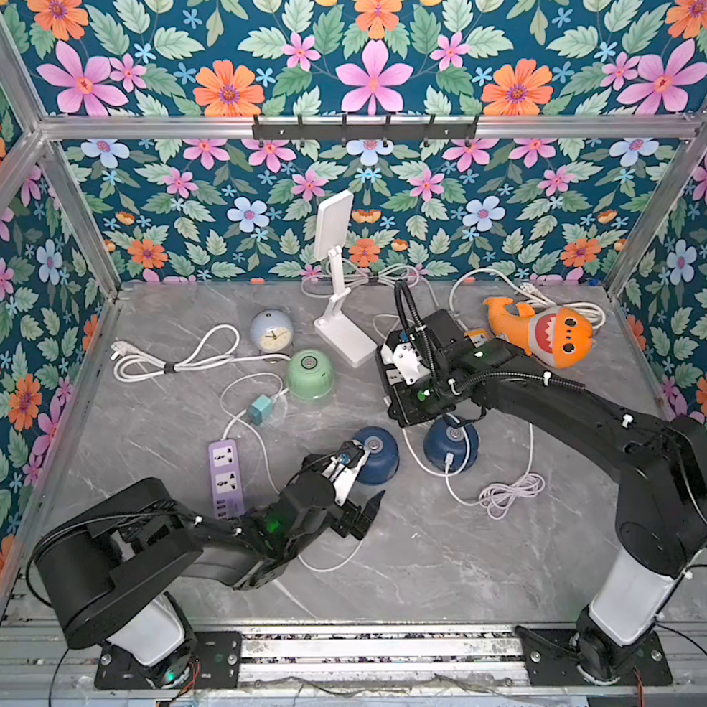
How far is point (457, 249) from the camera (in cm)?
119.7
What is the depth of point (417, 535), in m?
0.87
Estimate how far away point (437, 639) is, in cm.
78.3
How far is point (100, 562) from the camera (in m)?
0.46
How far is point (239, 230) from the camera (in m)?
1.15
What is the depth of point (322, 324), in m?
1.12
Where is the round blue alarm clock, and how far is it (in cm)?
(271, 330), 104.1 cm
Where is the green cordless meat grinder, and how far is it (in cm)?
(310, 372), 94.4 cm
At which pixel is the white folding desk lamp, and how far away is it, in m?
(333, 217), 0.867 m
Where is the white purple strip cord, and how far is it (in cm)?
(218, 346), 111.6 cm
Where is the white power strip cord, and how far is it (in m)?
(532, 293), 1.179 m
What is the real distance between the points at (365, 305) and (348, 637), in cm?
66.1
